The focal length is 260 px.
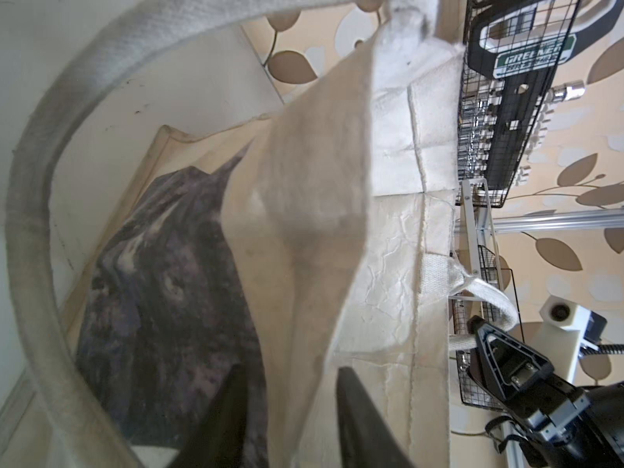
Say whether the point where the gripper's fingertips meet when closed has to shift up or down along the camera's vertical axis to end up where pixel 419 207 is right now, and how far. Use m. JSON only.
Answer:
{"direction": "up", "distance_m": 0.072}

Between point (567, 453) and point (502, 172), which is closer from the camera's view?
point (567, 453)

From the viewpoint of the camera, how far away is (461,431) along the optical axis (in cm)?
70.6

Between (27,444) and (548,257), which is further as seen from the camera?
(548,257)

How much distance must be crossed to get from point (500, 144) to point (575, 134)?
310 millimetres

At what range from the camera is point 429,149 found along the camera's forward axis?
0.192m

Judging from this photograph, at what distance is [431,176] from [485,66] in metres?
0.234

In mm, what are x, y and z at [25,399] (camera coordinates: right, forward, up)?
(-218, 183, -118)

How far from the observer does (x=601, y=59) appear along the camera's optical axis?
18.43 inches

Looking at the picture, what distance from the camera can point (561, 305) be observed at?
32.5 cm

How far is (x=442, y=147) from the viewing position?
0.190 meters

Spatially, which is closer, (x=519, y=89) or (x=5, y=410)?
(x=5, y=410)

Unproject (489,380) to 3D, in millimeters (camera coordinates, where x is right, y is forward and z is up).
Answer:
(200, 309, -156)

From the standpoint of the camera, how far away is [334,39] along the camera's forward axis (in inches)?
19.18

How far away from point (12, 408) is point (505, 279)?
39.71 inches

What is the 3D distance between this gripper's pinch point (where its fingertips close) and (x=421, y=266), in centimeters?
17.2

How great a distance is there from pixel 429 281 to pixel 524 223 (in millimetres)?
829

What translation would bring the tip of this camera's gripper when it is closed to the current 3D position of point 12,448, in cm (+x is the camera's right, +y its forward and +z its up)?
(-21.1, 8.1, -9.5)

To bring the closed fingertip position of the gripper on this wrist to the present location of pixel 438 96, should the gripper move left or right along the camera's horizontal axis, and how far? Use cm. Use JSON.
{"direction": "right", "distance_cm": 7.9}

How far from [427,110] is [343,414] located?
0.159 metres

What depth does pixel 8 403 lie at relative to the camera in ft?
0.577

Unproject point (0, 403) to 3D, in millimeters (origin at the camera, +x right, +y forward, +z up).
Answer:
(-226, 174, -115)

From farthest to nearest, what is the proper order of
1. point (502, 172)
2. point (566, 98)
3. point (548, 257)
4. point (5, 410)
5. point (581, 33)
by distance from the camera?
point (548, 257), point (502, 172), point (566, 98), point (581, 33), point (5, 410)

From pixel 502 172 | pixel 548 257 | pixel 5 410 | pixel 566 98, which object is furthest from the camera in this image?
pixel 548 257

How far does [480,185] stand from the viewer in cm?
51.2

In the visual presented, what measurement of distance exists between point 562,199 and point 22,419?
1.093m

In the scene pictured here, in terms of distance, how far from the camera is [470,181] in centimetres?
49.1
